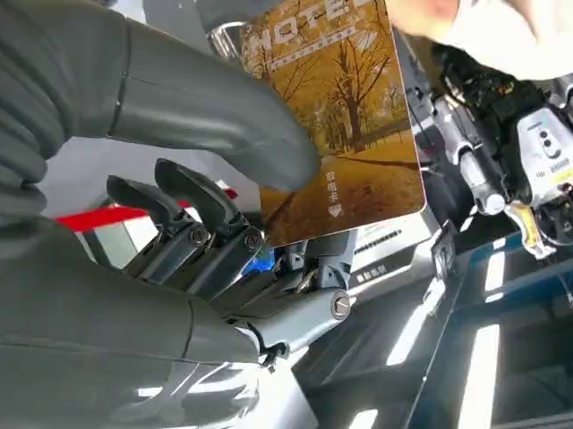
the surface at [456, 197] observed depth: 678.1 centimeters
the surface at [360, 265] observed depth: 699.5 centimeters
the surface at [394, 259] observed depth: 669.7 centimeters
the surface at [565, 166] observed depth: 152.4 centimeters
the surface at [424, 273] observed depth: 627.6 centimeters
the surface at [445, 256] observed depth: 466.4 centimeters
